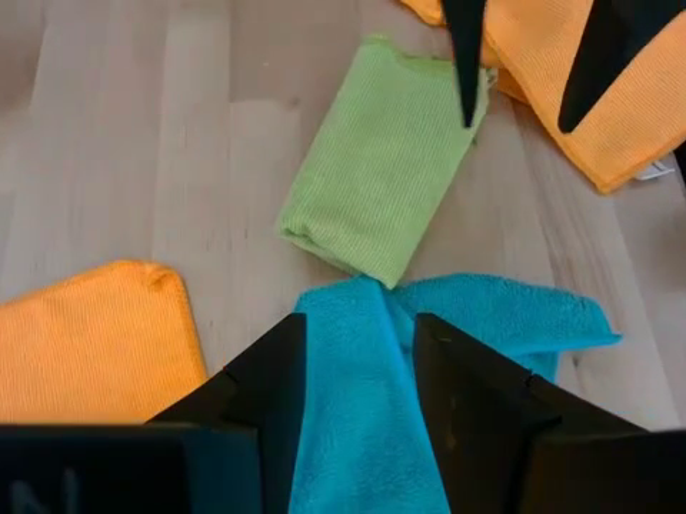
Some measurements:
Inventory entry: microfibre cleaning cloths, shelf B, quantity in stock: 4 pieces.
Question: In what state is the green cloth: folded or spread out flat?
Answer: The green cloth is folded.

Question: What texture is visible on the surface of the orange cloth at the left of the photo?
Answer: A fine ribbed texture

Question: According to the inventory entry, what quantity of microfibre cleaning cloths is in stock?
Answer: 4 pieces

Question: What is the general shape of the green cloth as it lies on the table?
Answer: The green cloth is roughly rectangular.

Question: what depth is the folded lime green towel at (375, 180) at
A rough figure will do.
Answer: Seen from the camera, the folded lime green towel at (375, 180) lies at a depth of 26 centimeters.

